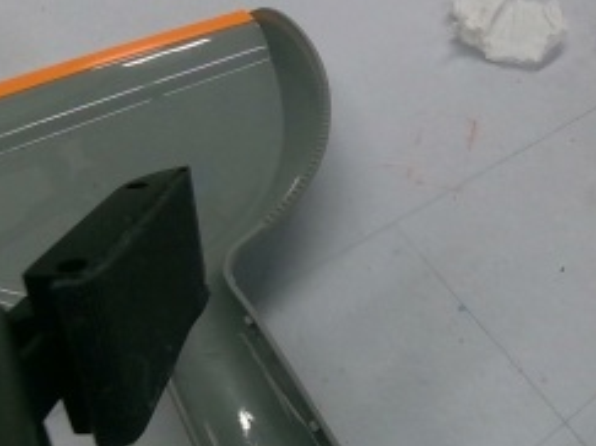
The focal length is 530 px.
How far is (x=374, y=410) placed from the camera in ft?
0.54

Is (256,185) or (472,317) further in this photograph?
(256,185)

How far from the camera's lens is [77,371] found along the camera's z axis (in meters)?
0.08

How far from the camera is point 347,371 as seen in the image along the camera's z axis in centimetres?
17.3

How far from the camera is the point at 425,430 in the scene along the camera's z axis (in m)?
0.16

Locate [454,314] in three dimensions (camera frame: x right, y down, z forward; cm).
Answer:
(5.6, 3.3, 18.2)

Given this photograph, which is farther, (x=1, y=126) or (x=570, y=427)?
(x=1, y=126)

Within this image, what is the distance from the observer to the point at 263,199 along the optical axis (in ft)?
0.68

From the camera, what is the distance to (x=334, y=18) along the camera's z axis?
27.8cm

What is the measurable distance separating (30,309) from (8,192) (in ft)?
0.54

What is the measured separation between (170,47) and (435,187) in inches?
5.51

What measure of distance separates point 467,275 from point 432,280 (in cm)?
1.3

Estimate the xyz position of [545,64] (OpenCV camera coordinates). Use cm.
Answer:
(12.3, -7.9, 25.2)

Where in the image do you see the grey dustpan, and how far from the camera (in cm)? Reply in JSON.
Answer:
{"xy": [79, 140], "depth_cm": 23.5}

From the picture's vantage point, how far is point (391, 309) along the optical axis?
0.18m

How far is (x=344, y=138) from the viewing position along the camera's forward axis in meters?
0.23

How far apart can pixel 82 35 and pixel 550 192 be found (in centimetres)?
22.8

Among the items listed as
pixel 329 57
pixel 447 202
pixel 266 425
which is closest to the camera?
pixel 266 425
